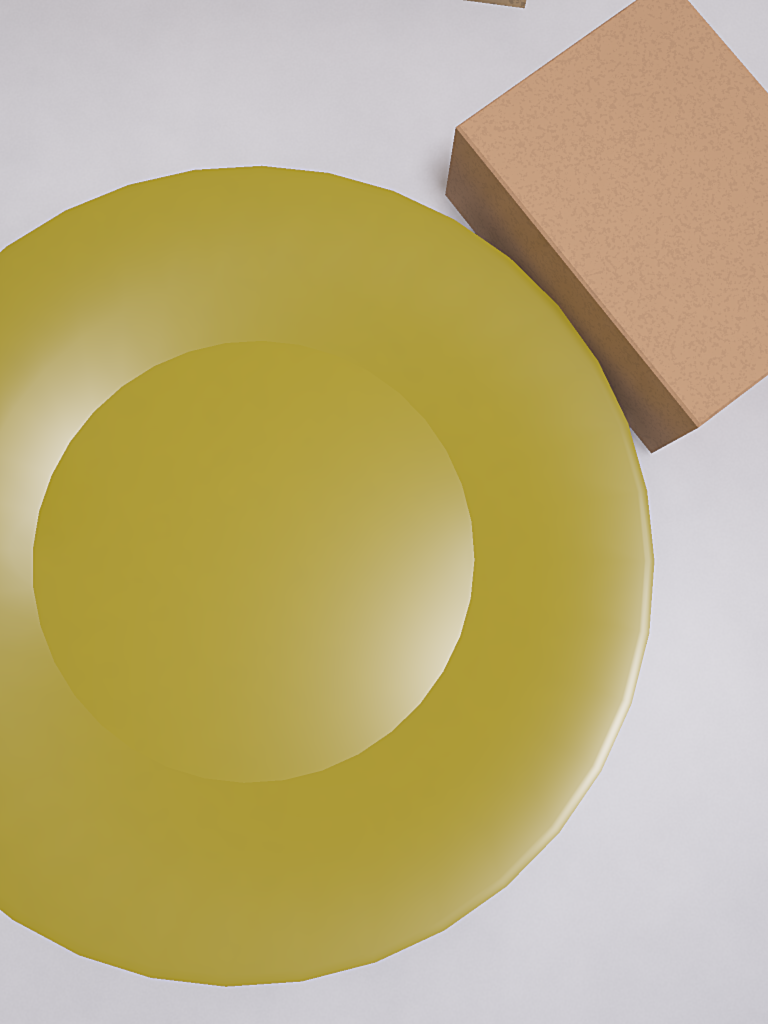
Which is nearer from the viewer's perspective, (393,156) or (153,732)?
(153,732)

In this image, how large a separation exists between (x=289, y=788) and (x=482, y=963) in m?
0.078

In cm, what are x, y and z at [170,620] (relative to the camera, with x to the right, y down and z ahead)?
(-6.6, 3.3, 23.9)

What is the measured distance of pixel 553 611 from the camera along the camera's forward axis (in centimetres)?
23.2

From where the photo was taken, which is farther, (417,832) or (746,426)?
(746,426)

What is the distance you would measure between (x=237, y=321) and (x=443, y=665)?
126 mm

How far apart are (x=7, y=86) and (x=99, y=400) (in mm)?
116

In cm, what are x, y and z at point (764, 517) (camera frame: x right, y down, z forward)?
(12.1, 0.2, 24.7)

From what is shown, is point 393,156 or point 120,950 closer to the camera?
point 120,950

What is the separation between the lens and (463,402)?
243 millimetres

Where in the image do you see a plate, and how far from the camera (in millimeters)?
(296,575), 241 millimeters

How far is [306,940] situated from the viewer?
0.709 ft

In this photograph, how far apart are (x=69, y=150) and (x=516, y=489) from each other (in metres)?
0.187

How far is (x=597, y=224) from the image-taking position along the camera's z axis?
0.217 m

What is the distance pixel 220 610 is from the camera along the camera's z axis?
0.785ft

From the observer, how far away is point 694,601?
9.61 inches

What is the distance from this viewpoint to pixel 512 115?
22.1cm

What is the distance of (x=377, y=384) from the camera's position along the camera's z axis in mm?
248
